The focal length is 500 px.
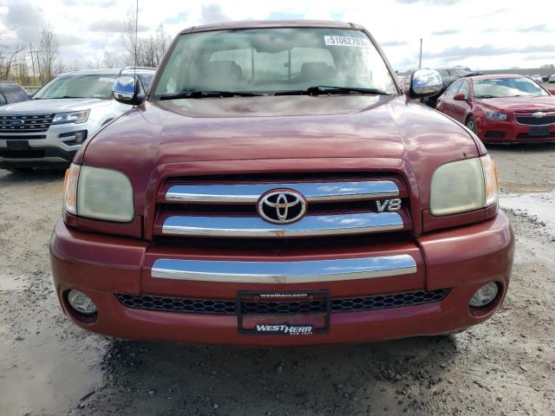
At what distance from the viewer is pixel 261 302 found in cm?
190

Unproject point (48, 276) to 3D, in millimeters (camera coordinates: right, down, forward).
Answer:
(-1709, 514, 3746)

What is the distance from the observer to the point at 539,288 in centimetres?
338

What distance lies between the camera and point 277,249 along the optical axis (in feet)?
6.38

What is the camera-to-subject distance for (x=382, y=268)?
1.88 meters

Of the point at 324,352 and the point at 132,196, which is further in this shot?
the point at 324,352

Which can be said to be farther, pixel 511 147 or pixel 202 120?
pixel 511 147

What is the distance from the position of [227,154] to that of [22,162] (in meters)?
6.56

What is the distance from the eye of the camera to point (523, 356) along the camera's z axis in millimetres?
2561

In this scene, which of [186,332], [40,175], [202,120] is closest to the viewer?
[186,332]

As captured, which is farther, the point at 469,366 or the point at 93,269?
the point at 469,366

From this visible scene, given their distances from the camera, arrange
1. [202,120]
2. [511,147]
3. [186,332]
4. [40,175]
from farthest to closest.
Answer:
[511,147] > [40,175] > [202,120] > [186,332]

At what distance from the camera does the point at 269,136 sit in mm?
2094

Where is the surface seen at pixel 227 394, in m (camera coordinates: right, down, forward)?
(-0.23, 0.85, 2.29)

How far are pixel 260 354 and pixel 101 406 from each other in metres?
0.80

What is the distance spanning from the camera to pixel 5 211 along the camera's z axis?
19.0ft

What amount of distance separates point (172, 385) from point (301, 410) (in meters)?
0.63

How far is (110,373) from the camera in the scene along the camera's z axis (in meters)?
2.46

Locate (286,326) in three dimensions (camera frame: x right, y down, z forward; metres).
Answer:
(0.03, 0.45, 1.91)

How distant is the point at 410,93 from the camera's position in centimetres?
370

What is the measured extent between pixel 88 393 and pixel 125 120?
132 centimetres

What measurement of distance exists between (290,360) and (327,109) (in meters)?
1.29

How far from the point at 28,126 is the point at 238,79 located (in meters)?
5.32
